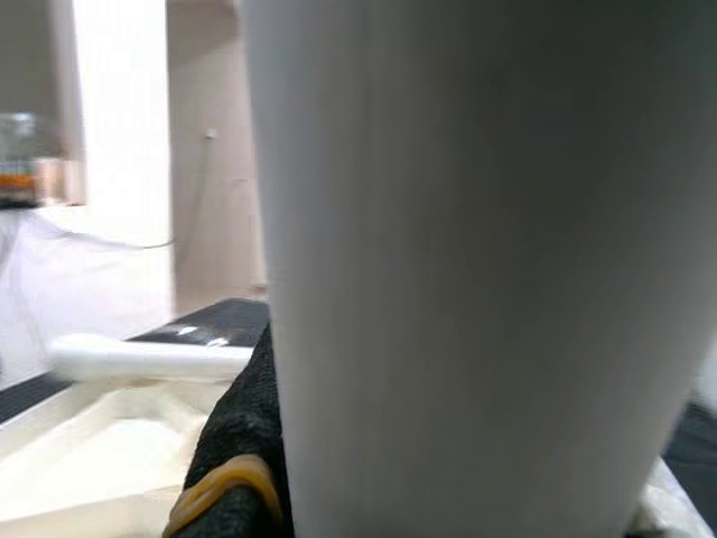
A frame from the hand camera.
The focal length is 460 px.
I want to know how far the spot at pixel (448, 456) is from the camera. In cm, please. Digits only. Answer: 6.1
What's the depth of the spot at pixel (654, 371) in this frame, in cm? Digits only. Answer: 6.0
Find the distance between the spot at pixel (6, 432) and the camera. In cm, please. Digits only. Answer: 37.8
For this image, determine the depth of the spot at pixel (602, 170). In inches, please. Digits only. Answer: 2.0
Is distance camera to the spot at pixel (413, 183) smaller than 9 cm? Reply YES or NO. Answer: YES
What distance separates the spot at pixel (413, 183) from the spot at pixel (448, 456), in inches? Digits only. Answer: 1.5
